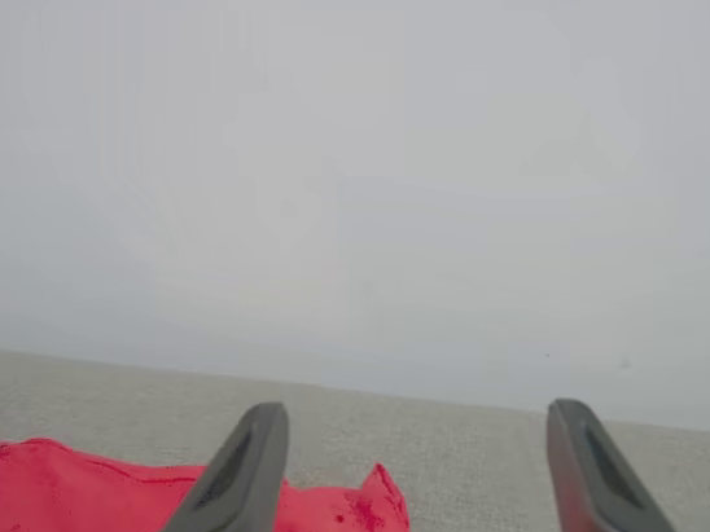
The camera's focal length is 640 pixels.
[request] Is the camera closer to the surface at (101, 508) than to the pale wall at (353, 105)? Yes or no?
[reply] Yes.
